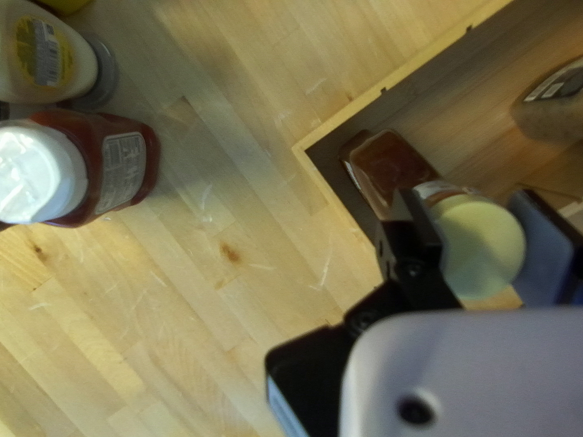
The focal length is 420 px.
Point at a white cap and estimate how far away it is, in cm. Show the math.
Position in the image: (26, 161)
Edge pixels: (22, 120), (31, 223)
Span in pixels = √((31 − 22)² + (223 − 120)²) = 103 px
Actual span ≈ 5.4 cm
Depth = focal length × actual span ÷ span in pixels = 420 × 5.4 ÷ 103 = 22.0 cm
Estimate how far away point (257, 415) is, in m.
0.42
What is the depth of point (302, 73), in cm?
35.7
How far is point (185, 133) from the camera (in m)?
0.37
